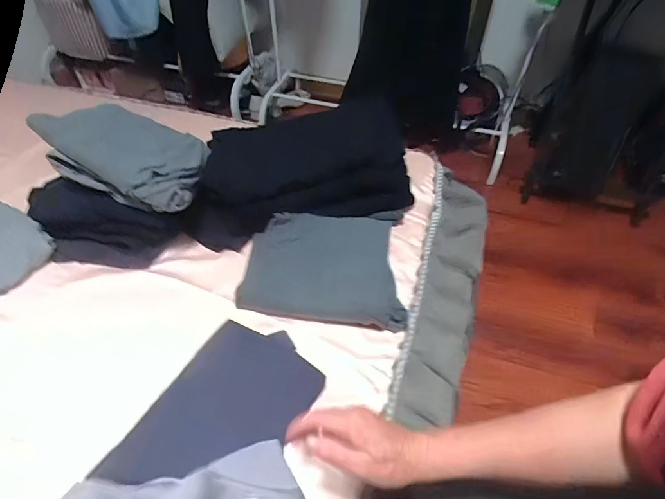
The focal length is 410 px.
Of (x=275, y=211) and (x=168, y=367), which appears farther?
(x=275, y=211)

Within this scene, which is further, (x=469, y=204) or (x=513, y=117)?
(x=513, y=117)

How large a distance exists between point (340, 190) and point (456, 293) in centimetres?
30.2

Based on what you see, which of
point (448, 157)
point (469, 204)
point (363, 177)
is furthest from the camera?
point (448, 157)

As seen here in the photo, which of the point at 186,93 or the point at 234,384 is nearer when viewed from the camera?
the point at 234,384

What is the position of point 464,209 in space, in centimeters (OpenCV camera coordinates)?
(30.1, -9.0, 93.4)

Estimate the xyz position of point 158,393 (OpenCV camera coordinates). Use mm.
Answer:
(-241, 199, 570)

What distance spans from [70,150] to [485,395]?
1.017m

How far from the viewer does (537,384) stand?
1042mm

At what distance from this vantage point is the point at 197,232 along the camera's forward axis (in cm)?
74.3

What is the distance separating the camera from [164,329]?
24.86 inches

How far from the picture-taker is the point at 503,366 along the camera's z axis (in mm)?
1078

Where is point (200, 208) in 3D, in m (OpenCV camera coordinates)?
(-0.234, -0.072, 0.728)

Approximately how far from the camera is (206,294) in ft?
2.228

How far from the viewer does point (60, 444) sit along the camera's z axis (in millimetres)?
528

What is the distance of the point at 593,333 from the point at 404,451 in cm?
106.3

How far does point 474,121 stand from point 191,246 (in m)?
1.241

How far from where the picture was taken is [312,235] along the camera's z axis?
2.164 ft

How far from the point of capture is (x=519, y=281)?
1.323 meters

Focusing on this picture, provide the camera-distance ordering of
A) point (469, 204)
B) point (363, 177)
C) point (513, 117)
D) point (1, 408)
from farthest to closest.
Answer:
point (513, 117)
point (469, 204)
point (363, 177)
point (1, 408)

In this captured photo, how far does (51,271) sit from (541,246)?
146.4 cm

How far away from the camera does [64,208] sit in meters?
0.670

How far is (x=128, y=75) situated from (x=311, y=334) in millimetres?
1995
